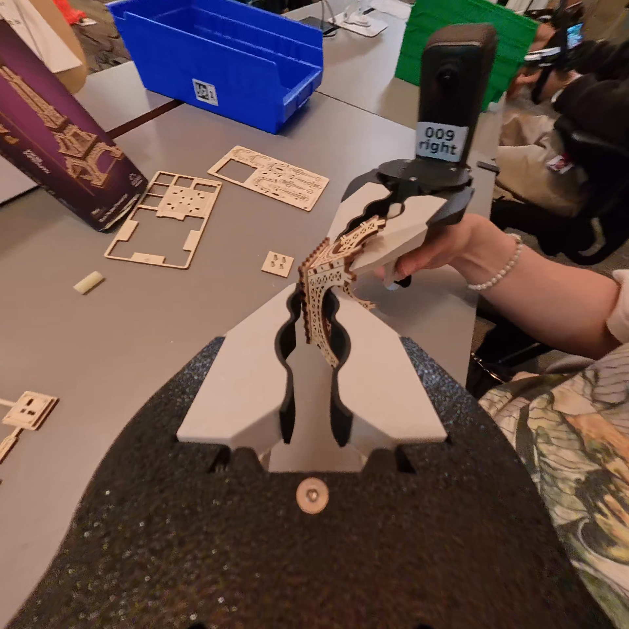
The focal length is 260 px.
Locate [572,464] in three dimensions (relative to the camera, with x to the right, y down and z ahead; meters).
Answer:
(0.202, 0.117, 0.206)

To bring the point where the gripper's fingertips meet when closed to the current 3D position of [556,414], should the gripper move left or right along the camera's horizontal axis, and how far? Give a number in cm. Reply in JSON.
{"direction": "right", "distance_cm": 22.1}

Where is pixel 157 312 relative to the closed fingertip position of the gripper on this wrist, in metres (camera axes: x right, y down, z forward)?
(-0.162, 0.012, 0.120)

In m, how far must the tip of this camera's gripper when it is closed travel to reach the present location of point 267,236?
0.224

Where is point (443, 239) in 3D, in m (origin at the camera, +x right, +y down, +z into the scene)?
(0.112, -0.065, 0.230)

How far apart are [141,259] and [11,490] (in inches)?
8.56

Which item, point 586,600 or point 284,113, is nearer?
point 586,600

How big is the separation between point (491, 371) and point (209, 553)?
1.331 ft

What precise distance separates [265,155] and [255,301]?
0.284m

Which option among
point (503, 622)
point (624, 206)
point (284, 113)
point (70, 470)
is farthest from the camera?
point (624, 206)

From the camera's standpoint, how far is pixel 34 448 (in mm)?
201

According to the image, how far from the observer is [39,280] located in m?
0.270

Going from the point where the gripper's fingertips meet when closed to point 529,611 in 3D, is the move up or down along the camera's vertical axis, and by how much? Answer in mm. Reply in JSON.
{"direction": "down", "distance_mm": 57}

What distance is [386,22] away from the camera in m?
1.009

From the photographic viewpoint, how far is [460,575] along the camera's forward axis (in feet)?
0.134

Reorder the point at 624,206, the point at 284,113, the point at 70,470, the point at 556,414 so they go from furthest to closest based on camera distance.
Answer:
the point at 624,206 > the point at 284,113 > the point at 556,414 > the point at 70,470

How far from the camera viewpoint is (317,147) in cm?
47.6

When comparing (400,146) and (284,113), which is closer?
(284,113)

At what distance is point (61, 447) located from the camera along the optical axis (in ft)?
0.670

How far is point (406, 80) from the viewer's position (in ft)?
2.364

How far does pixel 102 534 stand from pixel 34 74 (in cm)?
40.1

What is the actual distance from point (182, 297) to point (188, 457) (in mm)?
258

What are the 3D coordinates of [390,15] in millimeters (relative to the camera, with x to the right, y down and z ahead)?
(305, -1201, 1061)

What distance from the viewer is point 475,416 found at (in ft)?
0.227

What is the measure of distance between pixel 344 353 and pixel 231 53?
509 millimetres

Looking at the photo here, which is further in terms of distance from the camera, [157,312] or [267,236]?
[267,236]

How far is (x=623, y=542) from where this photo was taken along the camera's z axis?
0.167 metres
